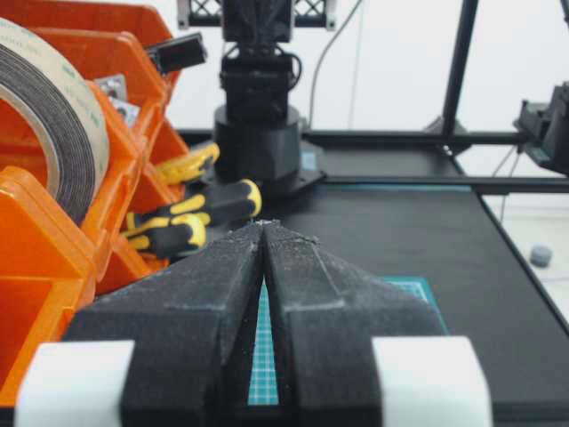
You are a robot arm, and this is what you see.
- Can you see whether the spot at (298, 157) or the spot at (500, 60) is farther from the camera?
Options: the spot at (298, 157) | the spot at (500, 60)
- the spot at (500, 60)
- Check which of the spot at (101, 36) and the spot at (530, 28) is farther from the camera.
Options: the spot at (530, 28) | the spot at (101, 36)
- the spot at (530, 28)
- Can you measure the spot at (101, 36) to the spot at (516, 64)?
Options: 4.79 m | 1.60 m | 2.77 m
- 1.60 m
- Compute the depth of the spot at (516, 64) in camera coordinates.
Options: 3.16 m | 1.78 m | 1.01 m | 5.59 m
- 1.78 m
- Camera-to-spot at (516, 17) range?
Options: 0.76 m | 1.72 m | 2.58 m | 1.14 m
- 1.72 m
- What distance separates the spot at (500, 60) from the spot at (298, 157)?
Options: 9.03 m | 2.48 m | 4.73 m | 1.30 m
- 1.30 m
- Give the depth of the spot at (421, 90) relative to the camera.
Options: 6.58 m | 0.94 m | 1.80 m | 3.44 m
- 1.80 m
